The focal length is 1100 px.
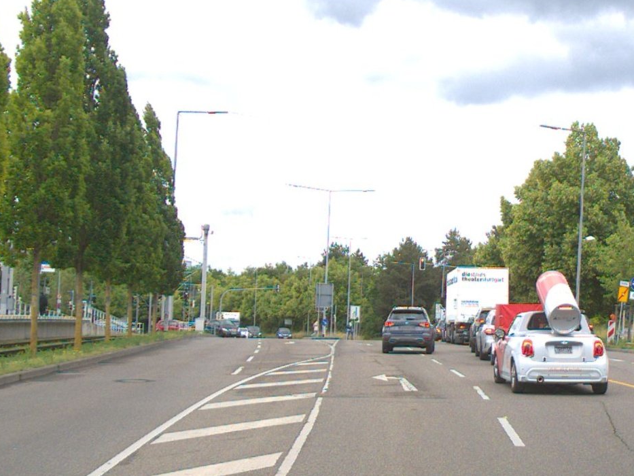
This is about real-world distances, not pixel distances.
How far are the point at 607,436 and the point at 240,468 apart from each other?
473cm

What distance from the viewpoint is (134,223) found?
38.9 meters

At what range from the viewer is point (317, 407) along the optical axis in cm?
1557

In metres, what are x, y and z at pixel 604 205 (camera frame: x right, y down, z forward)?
(16.28, -1.81, 61.19)

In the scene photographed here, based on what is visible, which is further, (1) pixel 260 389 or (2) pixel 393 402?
(1) pixel 260 389

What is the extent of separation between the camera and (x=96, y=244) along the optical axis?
33174 mm

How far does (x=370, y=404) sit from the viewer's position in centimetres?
1634

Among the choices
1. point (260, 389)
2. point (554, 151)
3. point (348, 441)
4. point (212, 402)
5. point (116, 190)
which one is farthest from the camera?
point (554, 151)

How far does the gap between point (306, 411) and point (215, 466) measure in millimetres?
5089

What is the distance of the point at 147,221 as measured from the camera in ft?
143

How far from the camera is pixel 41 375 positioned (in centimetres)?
2159

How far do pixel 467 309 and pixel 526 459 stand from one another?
43313 millimetres

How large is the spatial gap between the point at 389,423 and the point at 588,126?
54.0 meters

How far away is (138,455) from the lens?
35.2ft

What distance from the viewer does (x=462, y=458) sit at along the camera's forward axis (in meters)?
10.7

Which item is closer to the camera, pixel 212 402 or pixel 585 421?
pixel 585 421

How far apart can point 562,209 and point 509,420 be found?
4932 centimetres

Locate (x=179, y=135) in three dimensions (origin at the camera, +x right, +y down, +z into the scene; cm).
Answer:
(-706, -505, 5865)

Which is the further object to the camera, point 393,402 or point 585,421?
point 393,402

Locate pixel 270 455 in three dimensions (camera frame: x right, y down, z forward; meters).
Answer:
(-0.45, 2.02, 10.75)

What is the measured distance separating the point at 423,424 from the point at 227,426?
2391 millimetres

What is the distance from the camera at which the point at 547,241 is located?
204 feet

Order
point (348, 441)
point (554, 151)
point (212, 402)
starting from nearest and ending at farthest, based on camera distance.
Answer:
point (348, 441) < point (212, 402) < point (554, 151)
